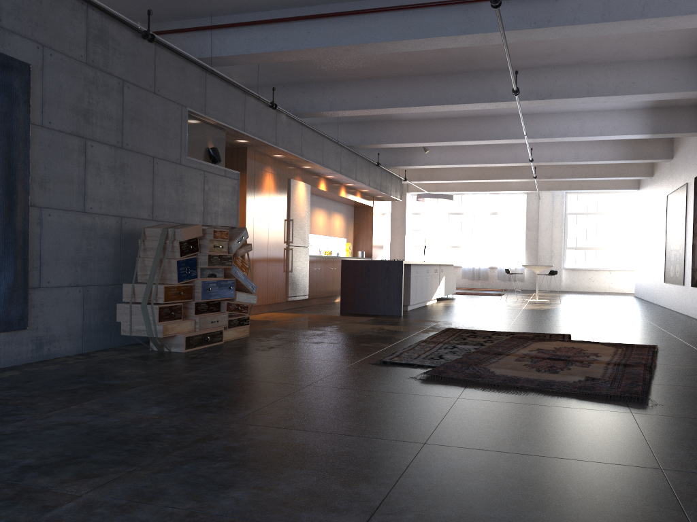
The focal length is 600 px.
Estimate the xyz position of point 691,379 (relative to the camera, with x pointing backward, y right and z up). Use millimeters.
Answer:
(-5005, 2633, -877)

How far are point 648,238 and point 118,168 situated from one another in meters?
15.3

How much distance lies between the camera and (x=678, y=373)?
5285 mm

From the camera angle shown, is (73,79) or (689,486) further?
(73,79)

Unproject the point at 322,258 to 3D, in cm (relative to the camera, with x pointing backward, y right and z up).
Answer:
(-1290, -110, 33)

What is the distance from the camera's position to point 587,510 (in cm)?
226

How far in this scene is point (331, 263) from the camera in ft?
44.0

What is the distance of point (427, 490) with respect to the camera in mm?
2431

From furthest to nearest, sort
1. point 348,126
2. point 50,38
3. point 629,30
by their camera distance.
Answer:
point 348,126 > point 629,30 > point 50,38

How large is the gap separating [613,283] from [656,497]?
21528 mm

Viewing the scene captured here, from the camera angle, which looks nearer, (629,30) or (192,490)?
(192,490)

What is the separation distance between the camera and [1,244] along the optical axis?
15.7 feet

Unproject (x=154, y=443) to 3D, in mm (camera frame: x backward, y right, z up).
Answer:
(-2970, -1083, -836)

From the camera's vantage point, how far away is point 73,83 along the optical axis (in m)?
5.50

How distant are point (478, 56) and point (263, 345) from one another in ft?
17.5

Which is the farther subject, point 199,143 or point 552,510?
point 199,143

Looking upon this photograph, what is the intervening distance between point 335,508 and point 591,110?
11186 millimetres

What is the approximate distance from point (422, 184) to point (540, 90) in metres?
12.3

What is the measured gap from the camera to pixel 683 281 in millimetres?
12473

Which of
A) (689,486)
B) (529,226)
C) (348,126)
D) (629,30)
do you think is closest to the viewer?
(689,486)

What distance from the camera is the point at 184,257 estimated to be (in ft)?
19.9

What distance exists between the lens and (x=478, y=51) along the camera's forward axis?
860cm

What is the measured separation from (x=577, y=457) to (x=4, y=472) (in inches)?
101
